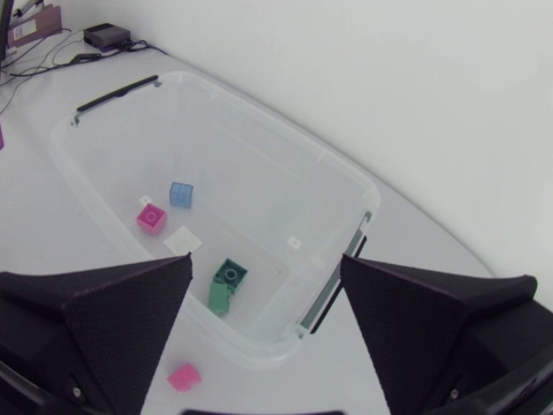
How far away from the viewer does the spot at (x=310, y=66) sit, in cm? 48.7cm.
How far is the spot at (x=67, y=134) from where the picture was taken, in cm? 18.9cm.
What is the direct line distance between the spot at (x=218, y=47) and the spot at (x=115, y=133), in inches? 18.5in.
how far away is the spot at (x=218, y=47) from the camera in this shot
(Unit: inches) 22.9in.
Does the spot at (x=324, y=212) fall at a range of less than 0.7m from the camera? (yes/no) Yes.
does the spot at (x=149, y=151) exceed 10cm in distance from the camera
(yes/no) Yes.
